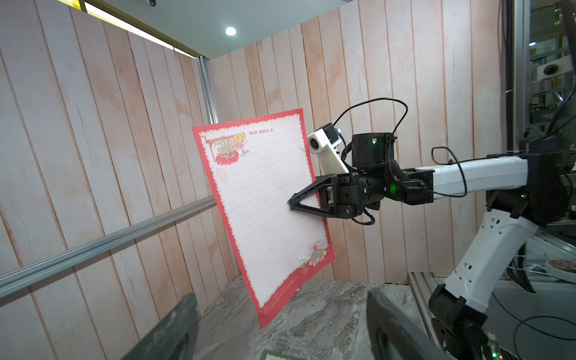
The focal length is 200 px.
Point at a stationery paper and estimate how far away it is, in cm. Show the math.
Pixel: (255, 153)
Edge pixels: (247, 119), (287, 302)
Size in pixels = √((287 − 247)² + (302 − 119)²) = 187 px
True size ≈ 22.7 cm
Depth = focal length × true size / size in pixels = 200 × 22.7 / 187 = 24.3 cm
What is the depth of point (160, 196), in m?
0.655
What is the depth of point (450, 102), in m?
0.610
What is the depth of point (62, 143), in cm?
46.0
